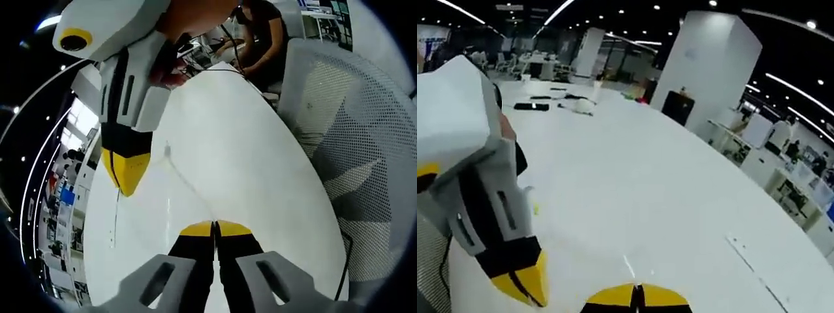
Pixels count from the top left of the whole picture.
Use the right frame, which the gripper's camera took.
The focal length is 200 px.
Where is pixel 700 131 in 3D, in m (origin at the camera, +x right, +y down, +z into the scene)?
(0.992, -0.360, 2.491)

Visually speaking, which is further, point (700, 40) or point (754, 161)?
point (700, 40)

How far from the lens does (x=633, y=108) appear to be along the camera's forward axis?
1263 millimetres

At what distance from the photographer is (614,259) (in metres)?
0.286

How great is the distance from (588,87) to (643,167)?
1.177 m

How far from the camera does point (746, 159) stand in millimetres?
1861

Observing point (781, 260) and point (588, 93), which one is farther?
point (588, 93)

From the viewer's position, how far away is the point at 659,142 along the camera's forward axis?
2.735 ft

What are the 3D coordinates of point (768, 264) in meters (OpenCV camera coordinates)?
(0.381, 0.271, 0.354)

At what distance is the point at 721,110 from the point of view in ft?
7.231

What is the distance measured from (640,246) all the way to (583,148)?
35.4cm

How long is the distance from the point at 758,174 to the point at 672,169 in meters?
1.713

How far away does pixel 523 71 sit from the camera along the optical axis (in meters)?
4.140

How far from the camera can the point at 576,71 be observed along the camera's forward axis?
514.4 cm

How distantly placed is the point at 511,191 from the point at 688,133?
117.5 centimetres

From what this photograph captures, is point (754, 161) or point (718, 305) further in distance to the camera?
point (754, 161)

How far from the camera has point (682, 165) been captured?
27.60 inches
